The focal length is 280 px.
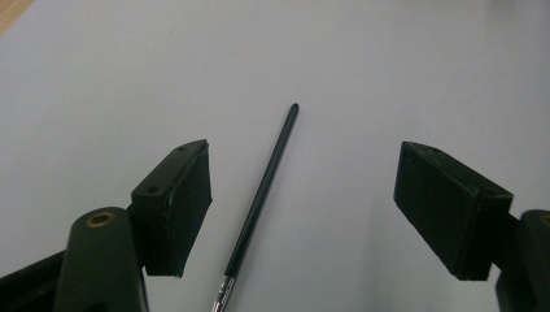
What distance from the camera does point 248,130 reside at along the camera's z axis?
185 millimetres

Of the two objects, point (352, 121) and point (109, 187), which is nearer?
point (109, 187)

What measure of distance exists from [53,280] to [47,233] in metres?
0.118

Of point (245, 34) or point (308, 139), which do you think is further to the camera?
point (245, 34)

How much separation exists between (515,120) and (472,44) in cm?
7.2

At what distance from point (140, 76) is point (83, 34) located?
2.39 inches

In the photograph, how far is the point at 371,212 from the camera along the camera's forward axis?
0.169 m

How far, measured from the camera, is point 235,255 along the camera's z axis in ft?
0.494

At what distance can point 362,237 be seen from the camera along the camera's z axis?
0.163m

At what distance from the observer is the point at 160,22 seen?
0.714 feet

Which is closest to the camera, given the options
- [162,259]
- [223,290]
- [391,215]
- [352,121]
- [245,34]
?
[162,259]

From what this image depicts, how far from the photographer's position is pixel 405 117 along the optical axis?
0.649ft

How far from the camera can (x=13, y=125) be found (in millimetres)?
175

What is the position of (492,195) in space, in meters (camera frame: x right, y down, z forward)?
(0.052, 0.009, 0.067)

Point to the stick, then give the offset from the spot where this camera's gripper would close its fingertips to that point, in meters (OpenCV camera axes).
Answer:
(262, 195), offset (-0.017, 0.021, 0.053)

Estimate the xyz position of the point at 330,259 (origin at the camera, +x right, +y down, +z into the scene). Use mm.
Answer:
(31, 57, 157)

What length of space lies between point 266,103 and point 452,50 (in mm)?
161

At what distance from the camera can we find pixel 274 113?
191 millimetres
